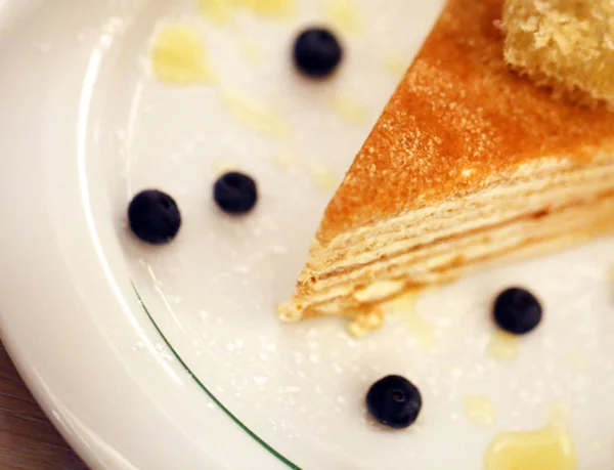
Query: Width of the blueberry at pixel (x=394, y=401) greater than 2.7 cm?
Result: No.
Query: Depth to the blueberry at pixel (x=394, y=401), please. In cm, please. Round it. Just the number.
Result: 26
